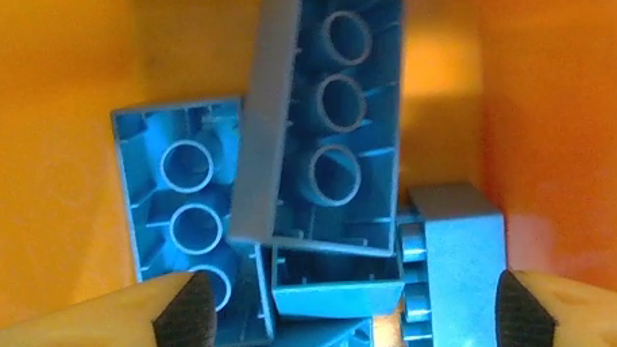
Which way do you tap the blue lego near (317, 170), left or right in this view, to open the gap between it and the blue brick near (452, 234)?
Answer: left
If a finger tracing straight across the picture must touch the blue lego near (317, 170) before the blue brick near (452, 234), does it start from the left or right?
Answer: left
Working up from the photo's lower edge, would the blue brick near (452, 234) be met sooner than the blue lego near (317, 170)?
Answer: yes
